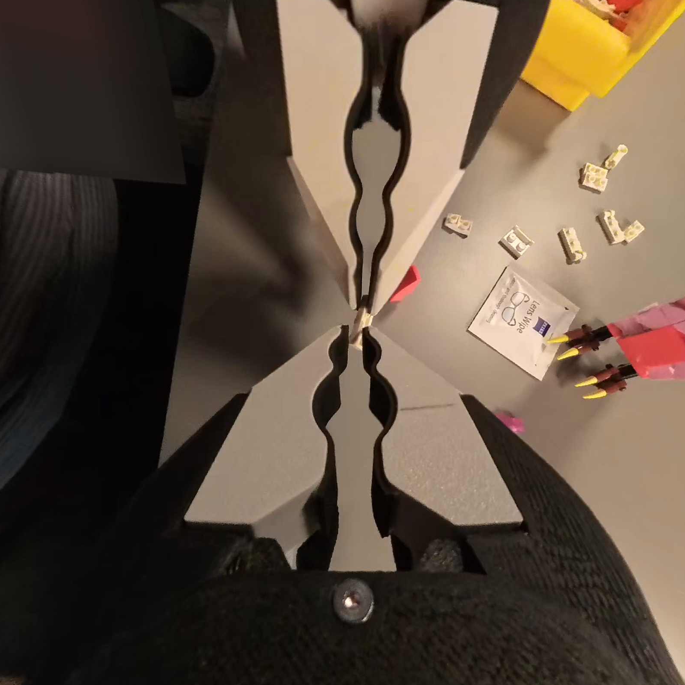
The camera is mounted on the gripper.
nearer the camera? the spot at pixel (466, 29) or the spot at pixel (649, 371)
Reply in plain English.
The spot at pixel (466, 29) is nearer.
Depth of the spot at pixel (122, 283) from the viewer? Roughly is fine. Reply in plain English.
0.24 m, roughly.
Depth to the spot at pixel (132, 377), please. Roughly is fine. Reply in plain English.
I'd estimate 0.23 m.
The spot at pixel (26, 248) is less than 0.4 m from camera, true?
Yep
